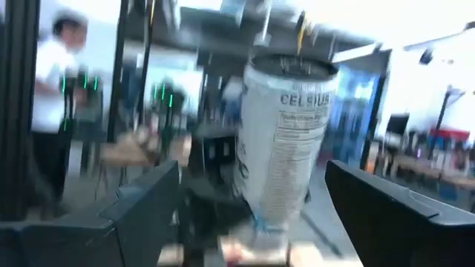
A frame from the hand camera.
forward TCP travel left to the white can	0.044 m
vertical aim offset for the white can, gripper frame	0.031 m up
